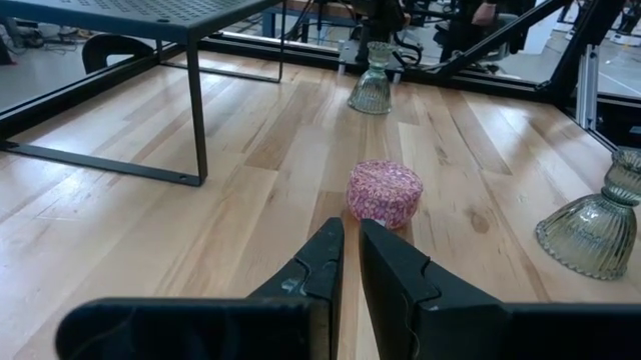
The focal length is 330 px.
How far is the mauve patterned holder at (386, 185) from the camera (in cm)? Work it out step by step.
True size ≈ 5.8 cm
Edge pixels: (349, 182), (418, 203)
Size in the image = √((418 - 349)² + (203 - 182)²) = 72 px
Depth = focal length × true size / size in the image = 330 × 5.8 / 72 = 26.6 cm
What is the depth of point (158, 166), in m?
0.312
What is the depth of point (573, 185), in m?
0.377
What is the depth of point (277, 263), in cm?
23.5
